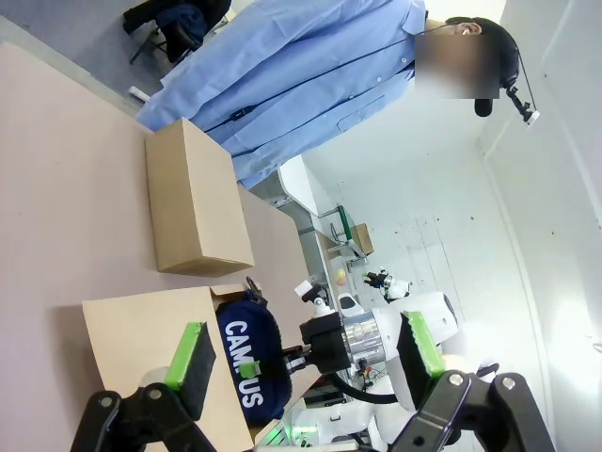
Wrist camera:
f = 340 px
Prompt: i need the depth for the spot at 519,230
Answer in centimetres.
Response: 306.8 centimetres

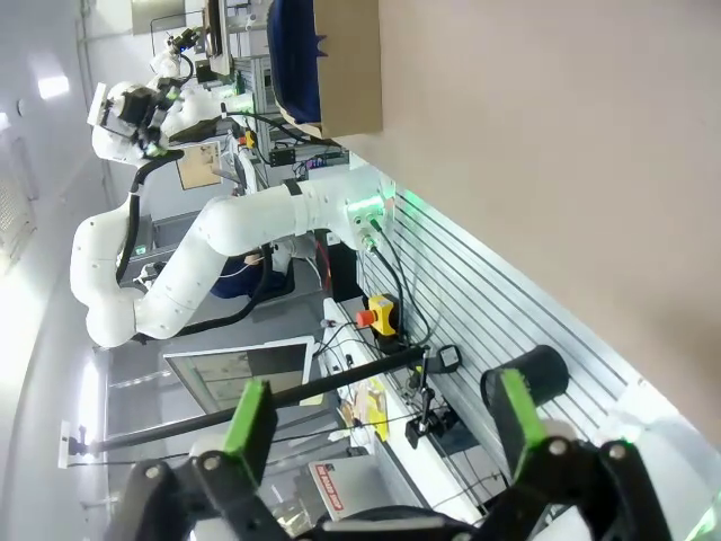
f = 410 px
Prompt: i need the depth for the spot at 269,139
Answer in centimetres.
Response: 231.5 centimetres

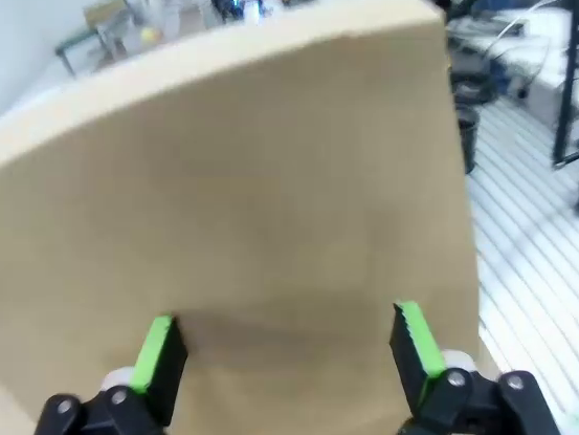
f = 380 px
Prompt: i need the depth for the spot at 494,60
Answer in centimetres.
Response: 79.5 centimetres

